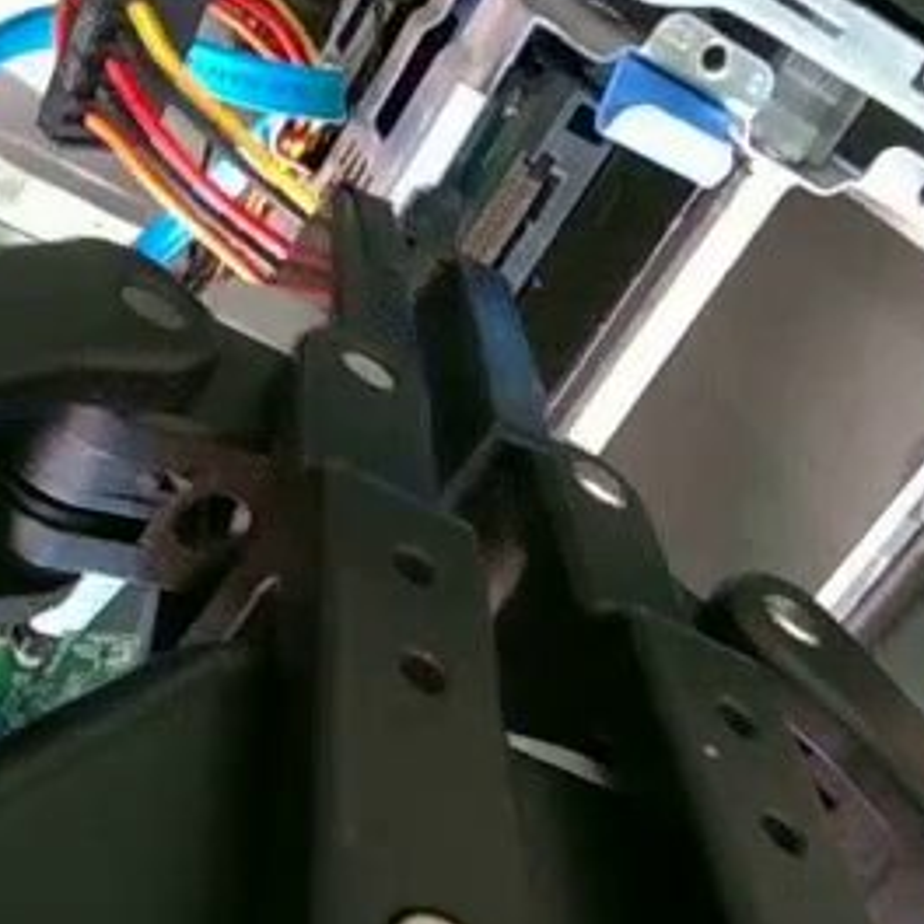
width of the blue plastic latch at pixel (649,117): 1.0cm
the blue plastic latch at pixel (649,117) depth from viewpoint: 16.5cm
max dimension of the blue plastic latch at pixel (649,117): 1.7cm
